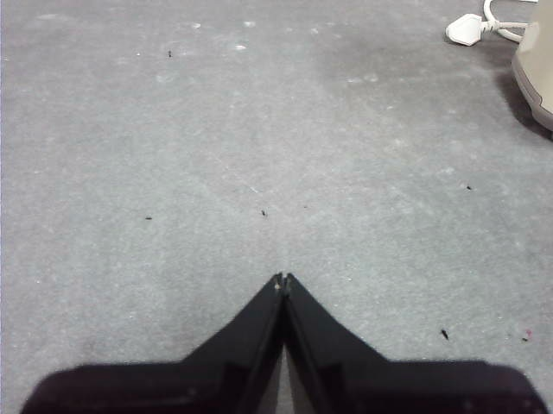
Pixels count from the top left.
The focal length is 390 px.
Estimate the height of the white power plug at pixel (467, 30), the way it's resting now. 0.024 m
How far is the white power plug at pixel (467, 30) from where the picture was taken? 0.446 m
